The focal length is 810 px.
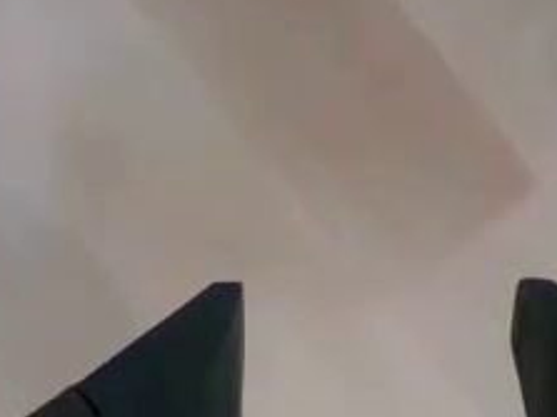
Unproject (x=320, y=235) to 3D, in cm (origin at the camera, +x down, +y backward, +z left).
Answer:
(0.6, -18.6, -1.0)

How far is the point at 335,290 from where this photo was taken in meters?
0.19

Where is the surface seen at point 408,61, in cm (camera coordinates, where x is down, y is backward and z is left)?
(-3.3, -17.9, -2.9)

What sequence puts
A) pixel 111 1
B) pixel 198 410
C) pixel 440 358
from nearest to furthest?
1. pixel 198 410
2. pixel 111 1
3. pixel 440 358

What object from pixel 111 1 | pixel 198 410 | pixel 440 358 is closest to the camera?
pixel 198 410

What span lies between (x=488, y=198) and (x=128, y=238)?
83 millimetres

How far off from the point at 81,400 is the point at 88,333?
12.0cm

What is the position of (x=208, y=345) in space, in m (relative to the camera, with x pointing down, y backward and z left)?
(0.014, -0.084, 0.007)

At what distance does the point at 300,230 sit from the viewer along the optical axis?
186 millimetres

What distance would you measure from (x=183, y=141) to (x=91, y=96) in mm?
22

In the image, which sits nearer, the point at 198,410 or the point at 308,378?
the point at 198,410

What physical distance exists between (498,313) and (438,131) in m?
0.05

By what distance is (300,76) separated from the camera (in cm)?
17.9

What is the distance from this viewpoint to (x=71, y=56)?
17.6 centimetres

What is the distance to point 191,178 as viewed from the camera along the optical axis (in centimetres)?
18.2

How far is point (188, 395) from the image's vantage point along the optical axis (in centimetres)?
7.4

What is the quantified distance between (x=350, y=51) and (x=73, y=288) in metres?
0.08

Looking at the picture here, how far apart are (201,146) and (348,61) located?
0.04 metres

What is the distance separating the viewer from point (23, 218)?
18.3cm

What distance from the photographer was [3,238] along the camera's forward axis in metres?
0.18

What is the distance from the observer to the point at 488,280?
0.625 ft
